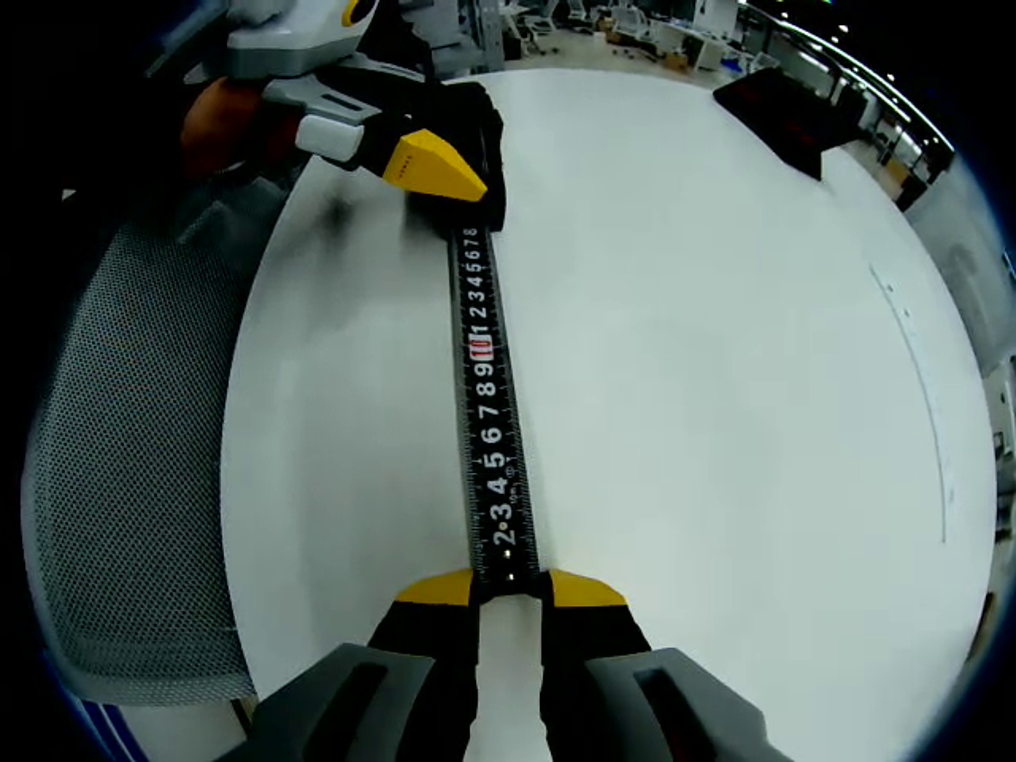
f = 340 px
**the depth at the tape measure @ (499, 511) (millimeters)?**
About 111 mm from the camera.

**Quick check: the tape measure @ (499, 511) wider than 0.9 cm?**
Yes.

